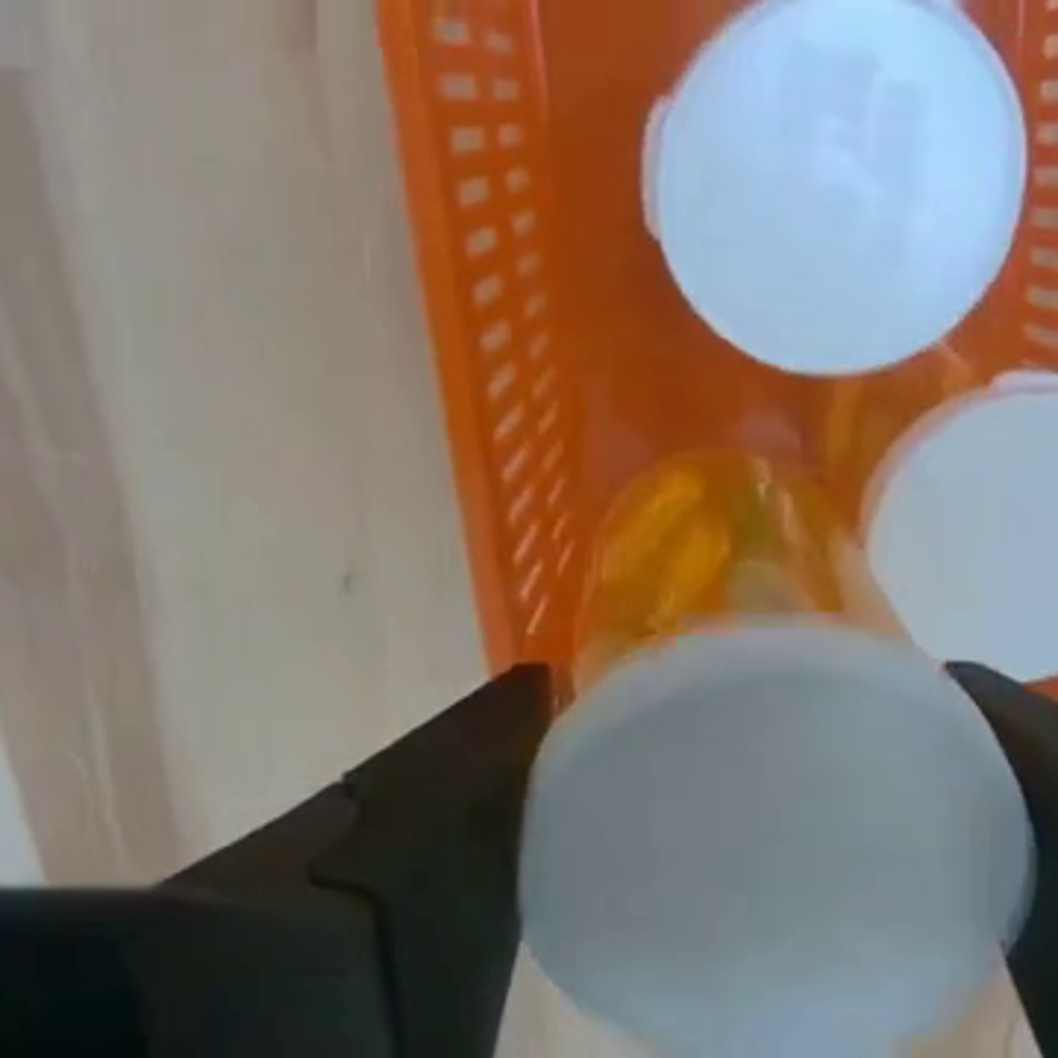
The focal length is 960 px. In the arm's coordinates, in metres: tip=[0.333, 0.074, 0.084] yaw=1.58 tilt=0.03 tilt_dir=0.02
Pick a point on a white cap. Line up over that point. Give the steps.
White cap: pixel (780, 827)
Where the gripper would land: (749, 695)
Gap right in the picture ≈ 0.000 m
Gap up in the picture ≈ 0.008 m (as if seen from straight overhead; perspective puts the point's pixel below the landing spot)
Picture right, in the arm's axes = (cos(yaw), sin(yaw)) = (cos(1.58), sin(1.58)) = (-0.009, 1.000)
Picture up, in the arm's axes = (-sin(yaw), cos(yaw)) = (-1.000, -0.009)
Move = gap right * picture right + gap up * picture up = 0.000 * (-0.009, 1.000) + 0.008 * (-1.000, -0.009) = (-0.008, 0.000) m
New position = tip + move = (0.333, 0.074) + (-0.008, 0.000) = (0.325, 0.074) m
Length of the move = sqrt((-0.008)^2 + 0.000^2) = 0.008 m
Lined up before the move (within 0.02 m)? 0.008 < 0.02, so yes
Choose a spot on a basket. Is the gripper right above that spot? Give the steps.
Basket: pixel (598, 383)
Where the gripper would land: (749, 695)
Gap right in the picture ≈ -0.022 m
Gap up in the picture ≈ 0.013 m
Picture right, in the arm's axes = (cos(yaw), sin(yaw)) = (cos(1.58), sin(1.58)) = (-0.009, 1.000)
Picture up, in the arm's axes = (-sin(yaw), cos(yaw)) = (-1.000, -0.009)
Move = gap right * picture right + gap up * picture up = -0.022 * (-0.009, 1.000) + 0.013 * (-1.000, -0.009) = (-0.013, -0.022) m
New position = tip + move = (0.333, 0.074) + (-0.013, -0.022) = (0.320, 0.052) m
Length of the move = sqrt((-0.013)^2 + (-0.022)^2) = 0.026 m
Lined up (within 0.02 m)? 0.026 >= 0.02, so no
